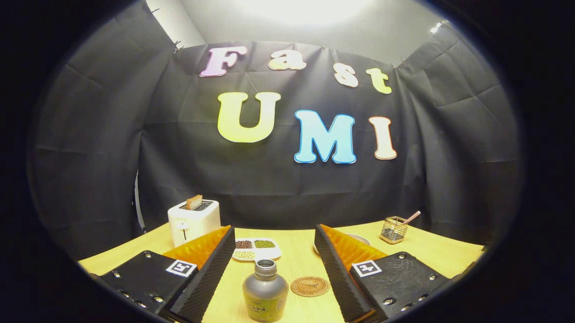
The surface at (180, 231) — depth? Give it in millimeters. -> 337 millimeters
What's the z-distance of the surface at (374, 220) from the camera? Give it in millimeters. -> 766 millimeters
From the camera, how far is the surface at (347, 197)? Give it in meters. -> 0.752 meters
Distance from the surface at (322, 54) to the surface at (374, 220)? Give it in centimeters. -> 121.7 centimeters
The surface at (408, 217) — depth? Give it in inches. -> 32.1 inches
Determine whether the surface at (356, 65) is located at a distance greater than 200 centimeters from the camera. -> nope
